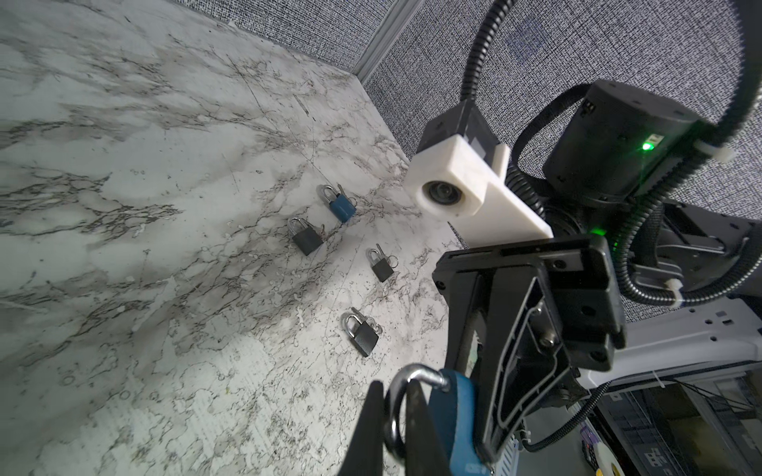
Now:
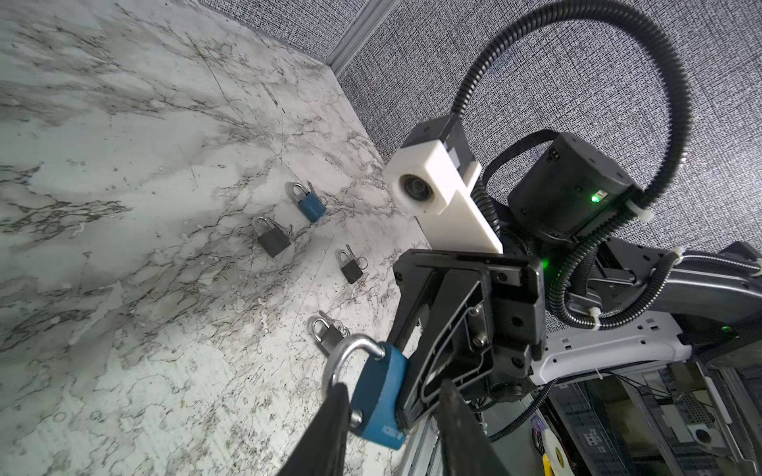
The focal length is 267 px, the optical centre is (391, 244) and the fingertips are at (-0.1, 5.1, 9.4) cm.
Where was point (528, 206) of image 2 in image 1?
[568, 172]
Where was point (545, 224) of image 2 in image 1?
[590, 188]
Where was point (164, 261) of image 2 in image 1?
[210, 258]
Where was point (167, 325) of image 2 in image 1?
[213, 317]
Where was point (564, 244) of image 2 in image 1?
[617, 207]
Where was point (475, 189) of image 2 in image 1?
[508, 174]
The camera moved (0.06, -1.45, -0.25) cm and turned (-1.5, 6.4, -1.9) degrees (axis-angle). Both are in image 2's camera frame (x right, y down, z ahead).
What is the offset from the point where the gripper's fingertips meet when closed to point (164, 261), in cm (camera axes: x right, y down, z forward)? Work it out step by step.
Same point in image 1: (210, 258)
Lens distortion: small
Without the rotation = (210, 258) rotated by (1.5, -6.4, 1.9) degrees = (163, 245)
Disparity in y = 245 - 261 = -16 px
Pixels from centre = 245 - 244 = 1 px
Depth = (focal length * move down - pixels from centre * move ahead) / disparity = (267 * (-1.45) - 1 * (-0.25)) / (-16) = (-387.15 - (-0.25)) / (-16) = -386.9 / (-16) = 24.2 cm
Right of the camera ~ -20.8 cm
Down from the camera ~ 1.5 cm
Offset = (right, down, depth) - fingertips = (-20.8, 1.5, 24.2) - (-0.1, 5.1, 9.4) = (-20.7, -3.6, 14.8) cm
Is that point where the fingertips would close? no
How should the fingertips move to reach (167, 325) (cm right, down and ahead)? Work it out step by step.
Same point in image 1: (213, 317)
Lens distortion: small
Without the rotation = (213, 317) rotated by (1.5, -6.4, 1.9) degrees = (165, 309)
Disparity in y = 309 - 325 = -16 px
Pixels from centre = 309 - 244 = 65 px
Depth = (focal length * move down - pixels from centre * move ahead) / disparity = (267 * (-1.45) - 65 * (-0.25)) / (-16) = (-387.15 - (-16.25)) / (-16) = -370.9 / (-16) = 23.2 cm
Right of the camera ~ -19.6 cm
Down from the camera ~ 6.6 cm
Offset = (right, down, depth) - fingertips = (-19.6, 6.6, 23.2) - (-0.1, 5.1, 9.4) = (-19.5, 1.5, 13.8) cm
Is that point where the fingertips would close? no
